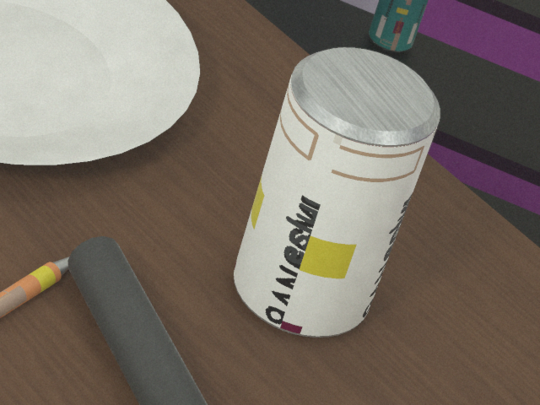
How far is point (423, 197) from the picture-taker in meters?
0.877

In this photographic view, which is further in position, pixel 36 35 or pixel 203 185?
pixel 36 35

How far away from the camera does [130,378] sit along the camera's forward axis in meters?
0.713

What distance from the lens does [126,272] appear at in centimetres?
74.5

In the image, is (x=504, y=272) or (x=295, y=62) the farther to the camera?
(x=295, y=62)

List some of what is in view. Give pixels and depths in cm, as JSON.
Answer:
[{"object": "can", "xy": [334, 190], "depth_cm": 71.8}]

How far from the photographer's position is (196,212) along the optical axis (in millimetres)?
826

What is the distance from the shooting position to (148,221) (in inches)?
32.00

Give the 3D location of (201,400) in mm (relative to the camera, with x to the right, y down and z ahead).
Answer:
(-28, 81, 699)

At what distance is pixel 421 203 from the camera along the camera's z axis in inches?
34.36

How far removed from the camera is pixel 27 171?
2.691 ft

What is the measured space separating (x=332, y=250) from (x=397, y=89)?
0.246 feet

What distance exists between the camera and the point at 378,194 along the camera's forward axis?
72.0 cm

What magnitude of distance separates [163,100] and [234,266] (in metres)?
0.111

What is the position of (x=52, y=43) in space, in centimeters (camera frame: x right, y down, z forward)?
(-11.5, -8.4, 89.7)

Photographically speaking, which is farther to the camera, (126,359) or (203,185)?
(203,185)

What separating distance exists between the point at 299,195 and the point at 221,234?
0.328 feet

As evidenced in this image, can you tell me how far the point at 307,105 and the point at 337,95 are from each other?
0.049 feet
